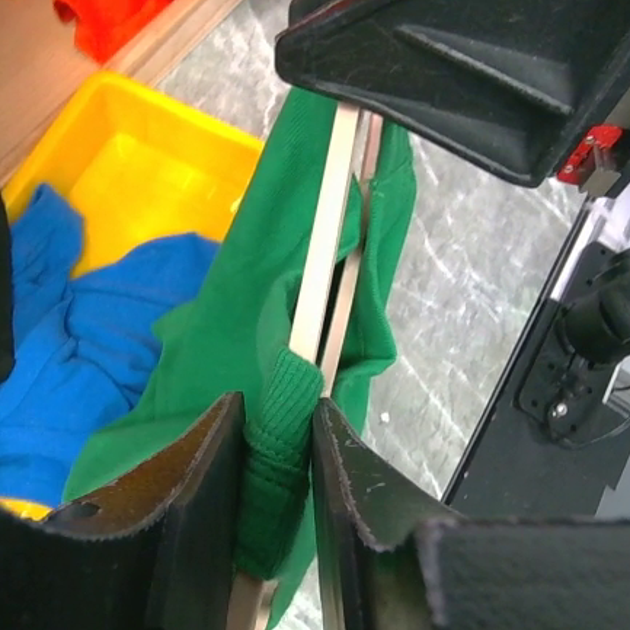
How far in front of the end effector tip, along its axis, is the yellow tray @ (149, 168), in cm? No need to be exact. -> Looks like 37 centimeters.
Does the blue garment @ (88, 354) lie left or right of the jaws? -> For the blue garment @ (88, 354), it's left.
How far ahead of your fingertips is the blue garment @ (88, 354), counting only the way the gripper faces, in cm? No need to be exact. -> Still 17 centimeters.
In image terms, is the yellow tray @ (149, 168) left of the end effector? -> Yes
